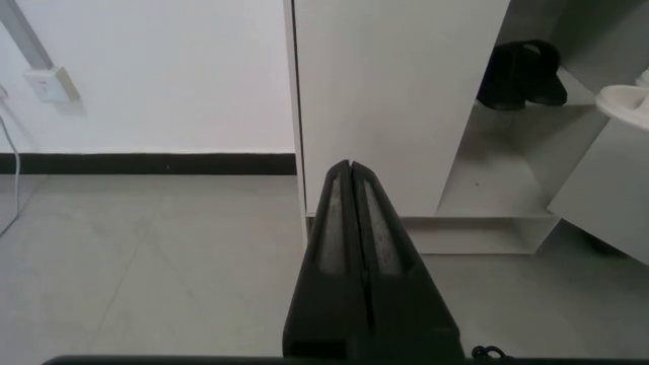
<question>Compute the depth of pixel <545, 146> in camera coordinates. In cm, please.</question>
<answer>62.2 cm</answer>
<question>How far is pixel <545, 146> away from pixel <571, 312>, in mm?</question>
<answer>309 mm</answer>
